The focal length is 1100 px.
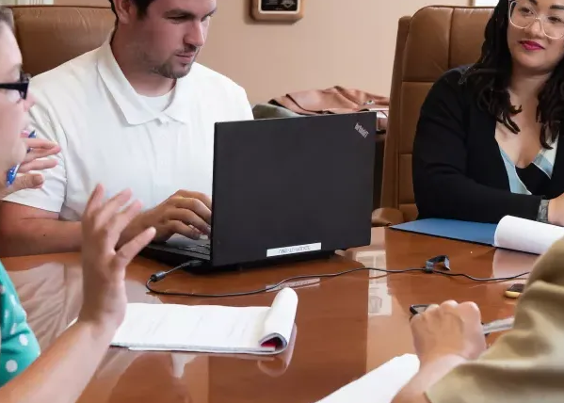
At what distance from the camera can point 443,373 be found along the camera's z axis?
3.71 ft

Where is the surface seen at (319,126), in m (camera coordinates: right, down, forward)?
(0.06, -0.13, 1.85)

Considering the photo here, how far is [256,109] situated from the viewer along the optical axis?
375cm

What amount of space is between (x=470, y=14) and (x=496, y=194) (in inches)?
31.6

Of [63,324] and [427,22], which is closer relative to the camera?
[63,324]

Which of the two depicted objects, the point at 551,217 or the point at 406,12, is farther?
the point at 406,12

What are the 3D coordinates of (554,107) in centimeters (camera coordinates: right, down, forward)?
(61, -21, 245)

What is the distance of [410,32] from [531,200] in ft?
2.87

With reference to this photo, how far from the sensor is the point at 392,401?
42.6 inches

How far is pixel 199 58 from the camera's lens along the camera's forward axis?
3.93m

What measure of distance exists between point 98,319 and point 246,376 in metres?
0.26

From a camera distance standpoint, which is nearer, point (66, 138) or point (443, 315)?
point (443, 315)

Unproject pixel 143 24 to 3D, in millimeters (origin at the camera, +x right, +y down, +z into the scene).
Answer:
(-292, -374, 2327)

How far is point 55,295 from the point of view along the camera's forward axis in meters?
1.68

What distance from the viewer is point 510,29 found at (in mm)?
2493

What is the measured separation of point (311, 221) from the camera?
1896mm

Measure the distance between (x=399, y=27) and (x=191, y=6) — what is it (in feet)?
2.93

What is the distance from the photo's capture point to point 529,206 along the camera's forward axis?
2247 mm

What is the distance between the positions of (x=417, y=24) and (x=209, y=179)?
2.80 feet

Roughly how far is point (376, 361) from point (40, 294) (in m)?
0.57

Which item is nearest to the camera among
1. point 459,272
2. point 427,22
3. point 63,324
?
point 63,324

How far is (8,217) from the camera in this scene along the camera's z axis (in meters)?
2.14

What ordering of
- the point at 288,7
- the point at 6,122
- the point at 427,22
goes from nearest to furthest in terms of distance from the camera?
1. the point at 6,122
2. the point at 427,22
3. the point at 288,7
